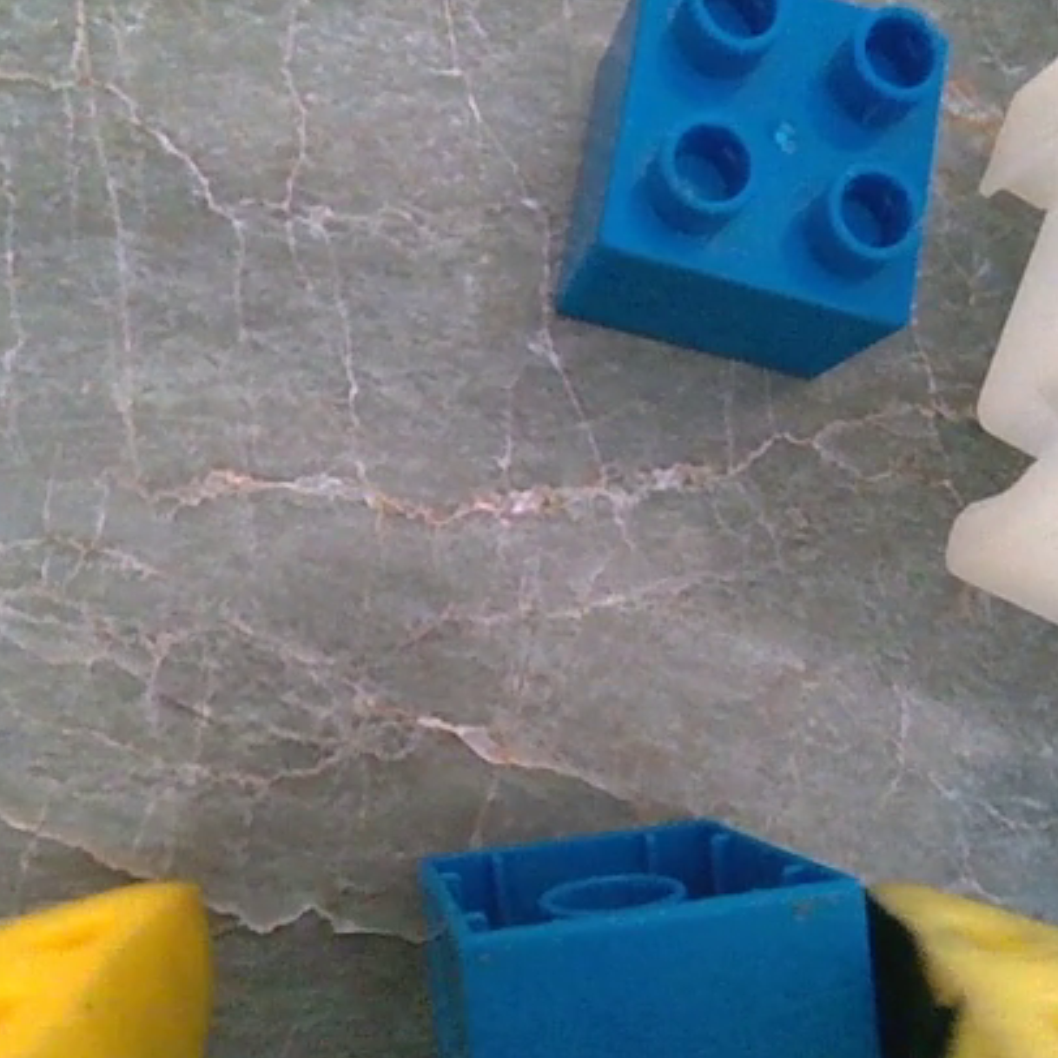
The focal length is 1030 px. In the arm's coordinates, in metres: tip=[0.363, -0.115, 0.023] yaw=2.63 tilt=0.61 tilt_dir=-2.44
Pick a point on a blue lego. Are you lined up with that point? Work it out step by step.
Blue lego: at (657, 1004)
Spot straight below the gripper: (521, 942)
Gap right in the picture ≈ 0.006 m
Gap up in the picture ≈ 0.000 m
Picture right, in the arm's axes = (cos(yaw), sin(yaw)) = (cos(2.63), sin(2.63)) = (-0.872, 0.490)
Picture up, in the arm's axes = (-sin(yaw), cos(yaw)) = (-0.490, -0.872)
Move = gap right × picture right + gap up × picture up = 0.006 × (-0.872, 0.490) + 0.000 × (-0.490, -0.872) = (-0.005, 0.003) m
Target = tip + move = (0.363, -0.115) + (-0.005, 0.003) = (0.358, -0.112) m
Length of the move = √((-0.005)² + 0.003²) = 0.006 m
Lined up (within 0.02 m)? 0.006 < 0.02, so yes
